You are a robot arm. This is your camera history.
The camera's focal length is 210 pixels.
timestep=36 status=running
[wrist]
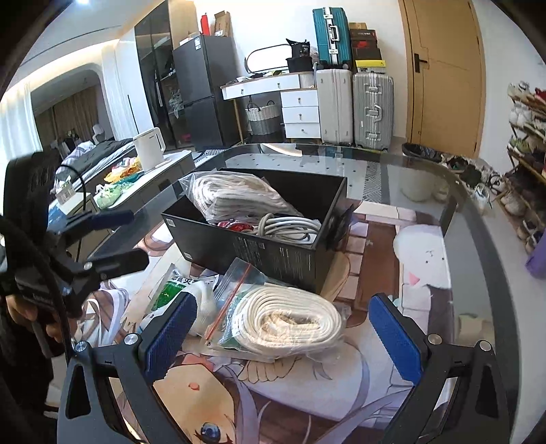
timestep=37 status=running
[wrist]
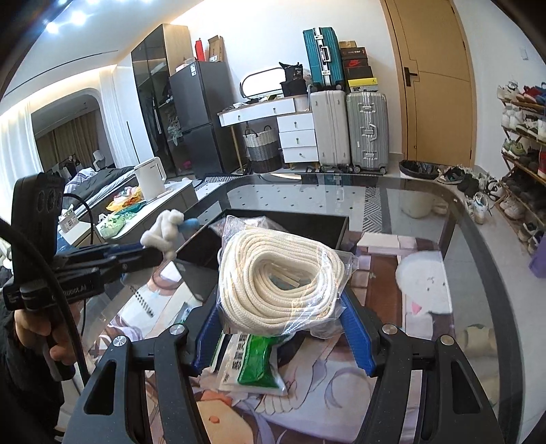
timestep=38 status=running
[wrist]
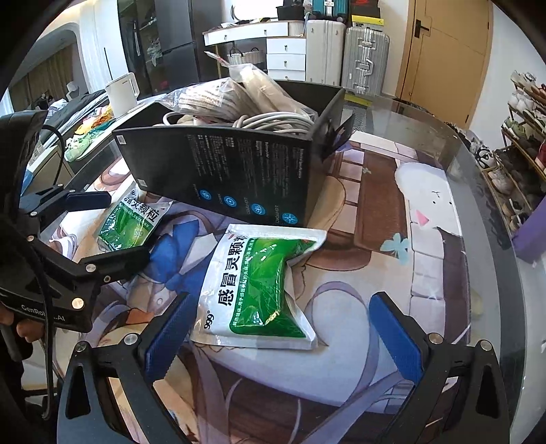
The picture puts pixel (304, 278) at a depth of 12.4 cm.
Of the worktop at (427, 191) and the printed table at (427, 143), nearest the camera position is the worktop.
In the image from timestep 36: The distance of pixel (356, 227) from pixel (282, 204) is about 11.7 cm.
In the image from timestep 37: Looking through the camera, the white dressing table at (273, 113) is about 167.8 cm away.
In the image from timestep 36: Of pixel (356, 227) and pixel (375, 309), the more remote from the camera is pixel (356, 227).
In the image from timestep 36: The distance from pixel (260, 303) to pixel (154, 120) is 326.5 cm.
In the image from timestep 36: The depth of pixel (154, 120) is 223.9 cm.
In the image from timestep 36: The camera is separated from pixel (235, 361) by 14.8 cm.
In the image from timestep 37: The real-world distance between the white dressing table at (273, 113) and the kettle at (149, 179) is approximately 126.6 cm.
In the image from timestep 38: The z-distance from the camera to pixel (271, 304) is 9.8 cm.
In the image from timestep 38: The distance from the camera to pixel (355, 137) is 22.9 cm.
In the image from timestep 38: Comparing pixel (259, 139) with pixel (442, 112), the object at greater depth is pixel (442, 112).
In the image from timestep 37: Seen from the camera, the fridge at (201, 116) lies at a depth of 187.2 cm.
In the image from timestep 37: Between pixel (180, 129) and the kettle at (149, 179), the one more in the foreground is the kettle at (149, 179).
